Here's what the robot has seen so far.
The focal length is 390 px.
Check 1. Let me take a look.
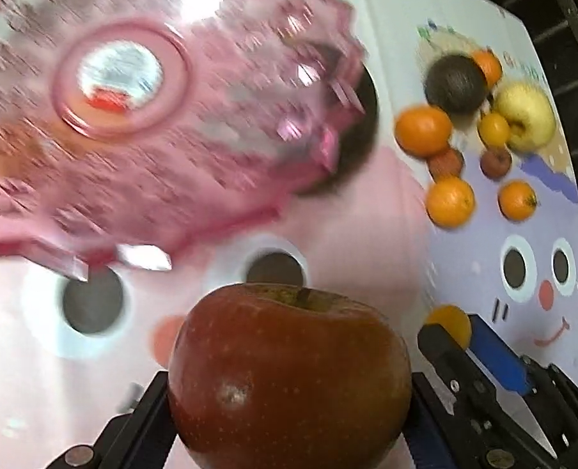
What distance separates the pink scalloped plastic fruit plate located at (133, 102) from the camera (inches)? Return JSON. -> {"estimate_in": 9}
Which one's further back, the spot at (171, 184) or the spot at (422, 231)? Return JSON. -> {"estimate": "spot at (422, 231)"}
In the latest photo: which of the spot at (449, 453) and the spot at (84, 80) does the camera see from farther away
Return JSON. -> {"estimate": "spot at (84, 80)"}
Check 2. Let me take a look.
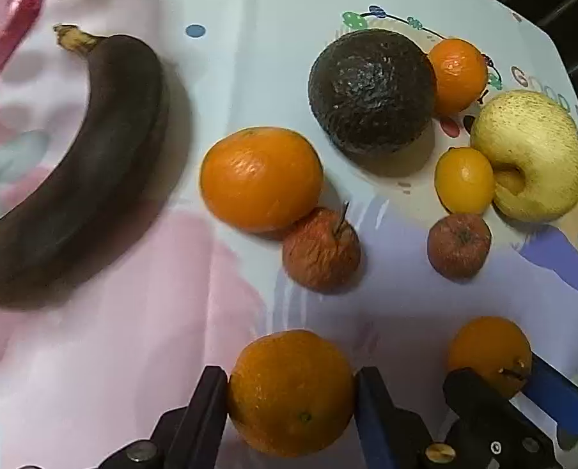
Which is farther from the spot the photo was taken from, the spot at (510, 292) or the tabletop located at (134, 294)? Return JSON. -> {"estimate": "spot at (510, 292)"}
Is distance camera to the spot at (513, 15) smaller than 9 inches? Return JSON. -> {"estimate": false}
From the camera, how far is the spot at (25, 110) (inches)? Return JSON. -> {"estimate_in": 6}
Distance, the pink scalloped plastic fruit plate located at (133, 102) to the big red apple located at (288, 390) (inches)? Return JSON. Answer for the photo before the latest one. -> {"estimate_in": 9}
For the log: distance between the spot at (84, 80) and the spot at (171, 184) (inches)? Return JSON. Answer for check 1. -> {"estimate_in": 4}
